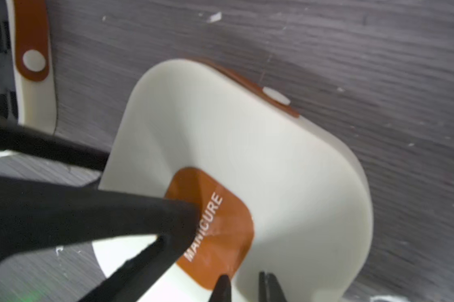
[INFO] the brown label @ (x=213, y=223) z distance from camera: 10cm
[INFO] the brown label @ (x=213, y=223) side relative to gripper (left/right): left
